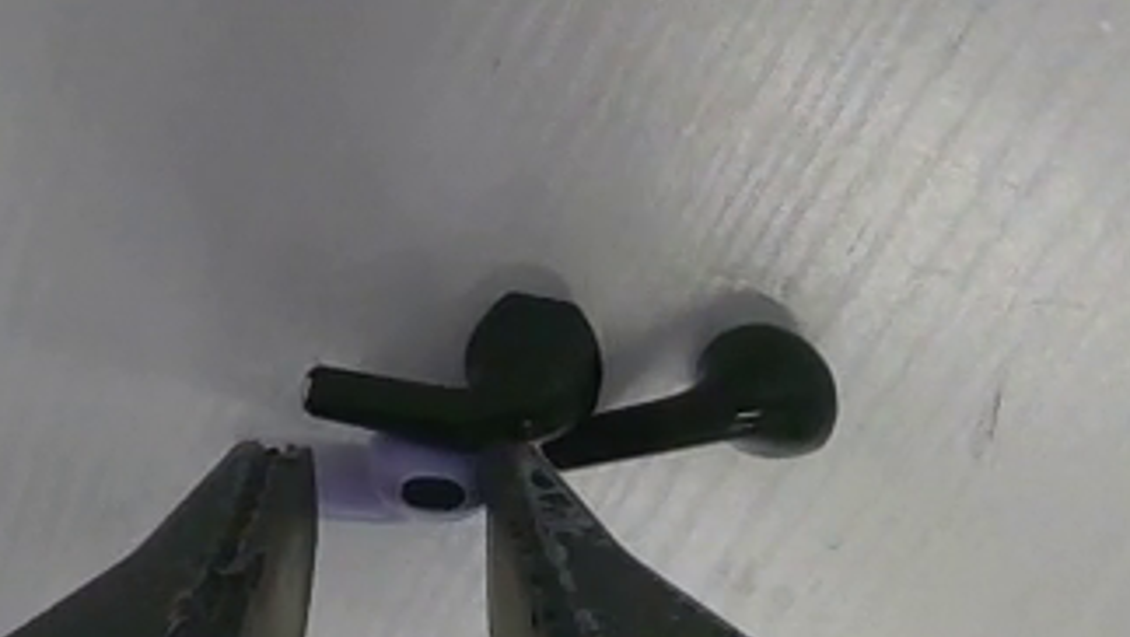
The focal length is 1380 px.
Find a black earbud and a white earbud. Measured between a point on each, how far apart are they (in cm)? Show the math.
Black earbud: pixel (533, 351), depth ~ 15.1 cm
White earbud: pixel (383, 481), depth ~ 15.0 cm
Offset across the image ~ 2.2 cm
Depth offset = 15.1 - 15.0 = 0.1 cm
Total distance = sqrt(offset across the image**2 + depth offset**2) = sqrt(2.2**2 + 0.1**2) = 2.2 cm
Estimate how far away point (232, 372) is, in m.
0.159
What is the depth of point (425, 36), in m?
0.143
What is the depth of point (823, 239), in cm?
14.9
